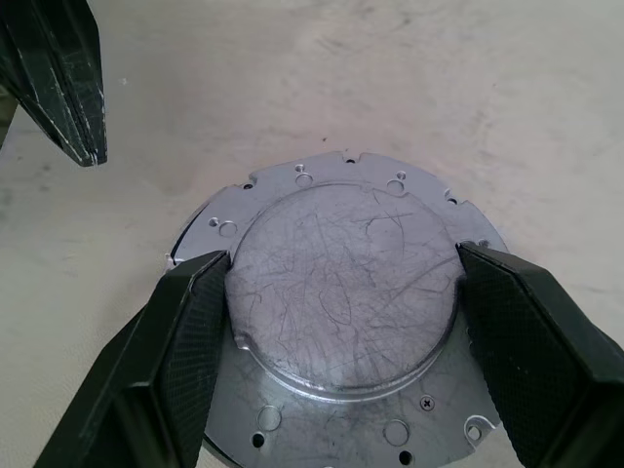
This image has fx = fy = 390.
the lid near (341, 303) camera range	9.1 cm
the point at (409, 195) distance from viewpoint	10.7 cm
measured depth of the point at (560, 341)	6.1 cm
